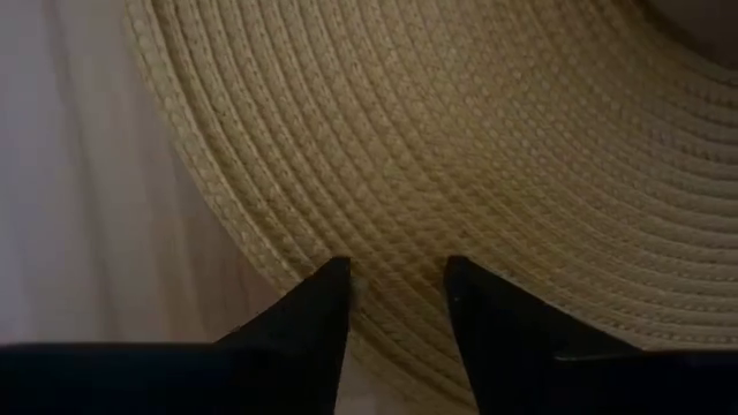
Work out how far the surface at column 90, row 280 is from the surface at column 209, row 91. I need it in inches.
2.3 in
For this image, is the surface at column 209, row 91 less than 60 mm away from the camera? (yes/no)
no
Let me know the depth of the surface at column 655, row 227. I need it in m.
0.111 m
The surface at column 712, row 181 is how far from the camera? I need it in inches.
4.4 in
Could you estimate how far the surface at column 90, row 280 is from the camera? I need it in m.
0.099 m
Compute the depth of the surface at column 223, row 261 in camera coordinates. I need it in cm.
10.0 cm
